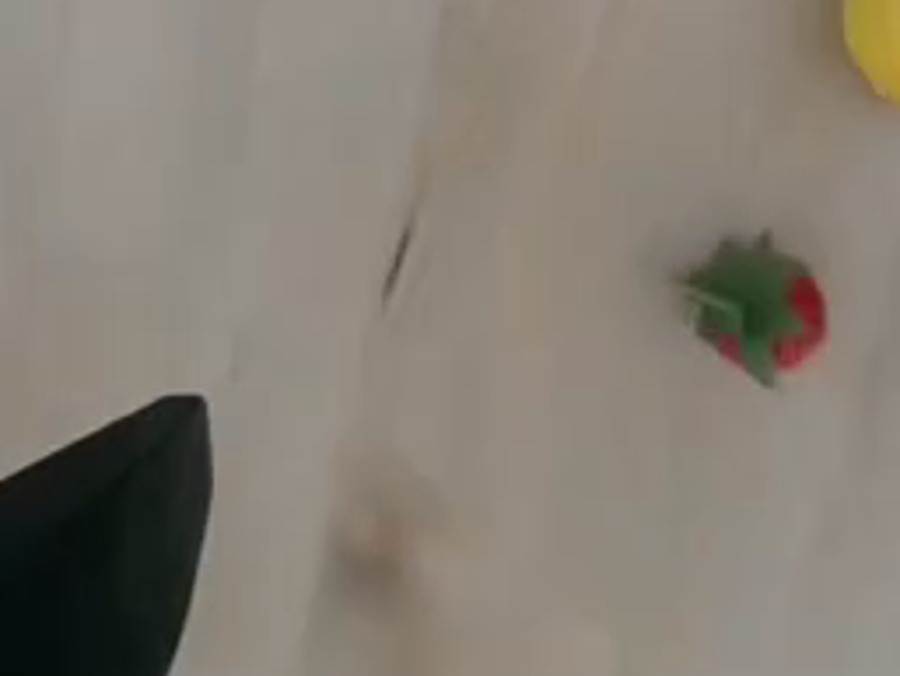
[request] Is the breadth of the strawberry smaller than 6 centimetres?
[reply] Yes.
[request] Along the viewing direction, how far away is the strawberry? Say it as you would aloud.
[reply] Thirty-one centimetres.
